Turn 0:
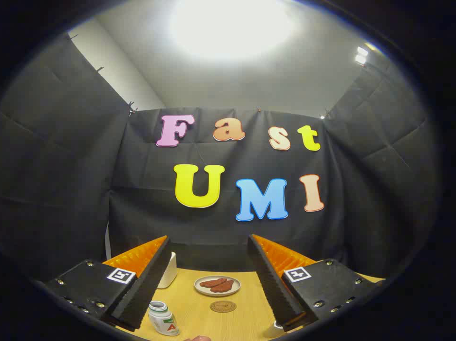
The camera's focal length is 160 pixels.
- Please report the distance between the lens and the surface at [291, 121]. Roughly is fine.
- 52 inches
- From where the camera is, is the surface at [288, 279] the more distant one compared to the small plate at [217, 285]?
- no
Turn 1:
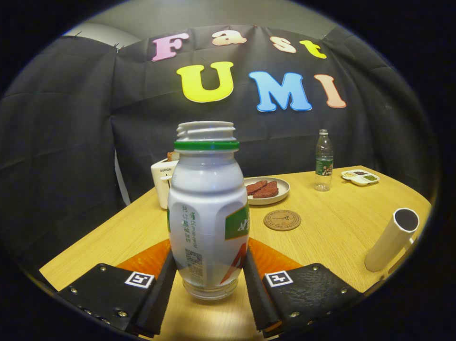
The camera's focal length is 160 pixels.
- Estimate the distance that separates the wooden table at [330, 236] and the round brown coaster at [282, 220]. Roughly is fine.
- 5 inches
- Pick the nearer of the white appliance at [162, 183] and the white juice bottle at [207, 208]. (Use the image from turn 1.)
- the white juice bottle
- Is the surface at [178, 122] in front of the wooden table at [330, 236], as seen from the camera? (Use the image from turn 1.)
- no
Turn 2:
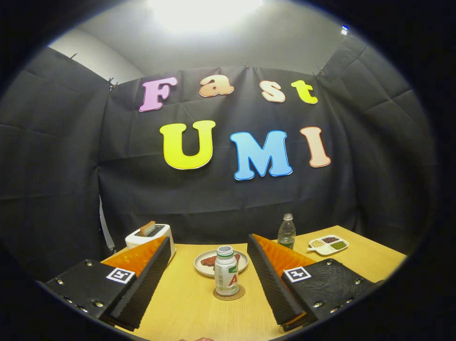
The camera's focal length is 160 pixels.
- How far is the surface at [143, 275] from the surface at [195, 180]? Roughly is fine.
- 29 inches
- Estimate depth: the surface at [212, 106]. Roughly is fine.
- 35 inches
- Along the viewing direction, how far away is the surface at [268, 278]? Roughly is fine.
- 3 inches
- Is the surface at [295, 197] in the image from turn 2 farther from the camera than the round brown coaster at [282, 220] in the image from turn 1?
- yes
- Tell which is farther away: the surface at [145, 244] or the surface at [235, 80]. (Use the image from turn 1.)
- the surface at [235, 80]
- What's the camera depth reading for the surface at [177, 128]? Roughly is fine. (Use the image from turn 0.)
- 43 inches
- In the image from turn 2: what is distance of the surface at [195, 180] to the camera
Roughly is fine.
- 31 inches
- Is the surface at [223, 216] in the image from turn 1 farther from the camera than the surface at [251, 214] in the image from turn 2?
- no
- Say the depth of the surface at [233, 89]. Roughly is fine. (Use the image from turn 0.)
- 81 inches
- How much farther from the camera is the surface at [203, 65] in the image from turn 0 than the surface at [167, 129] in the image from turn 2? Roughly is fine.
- 32 inches
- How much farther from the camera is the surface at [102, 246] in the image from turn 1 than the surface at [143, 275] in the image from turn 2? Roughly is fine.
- 6 inches
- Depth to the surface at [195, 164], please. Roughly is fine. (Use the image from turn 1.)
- 3 inches
